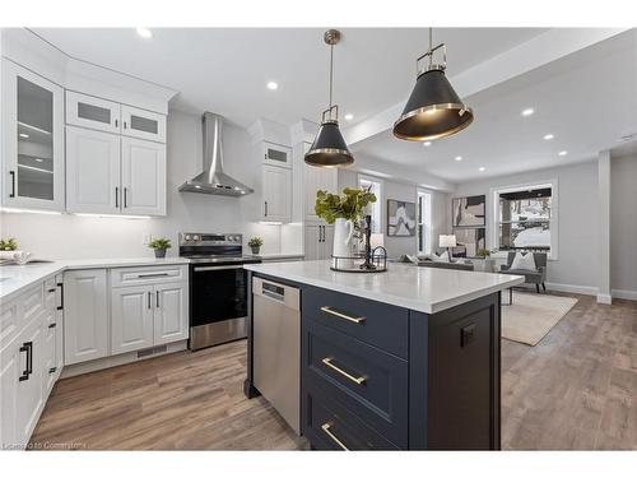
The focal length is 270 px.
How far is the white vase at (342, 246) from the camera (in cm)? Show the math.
Edge pixels: (344, 218), (340, 268)
True size ≈ 33.1 cm
Apparent size = √((344 - 340)² + (268 - 218)²) = 50 px
Distance from the camera = focal length × true size / apparent size = 270 × 33.1 / 50 = 178.7 cm
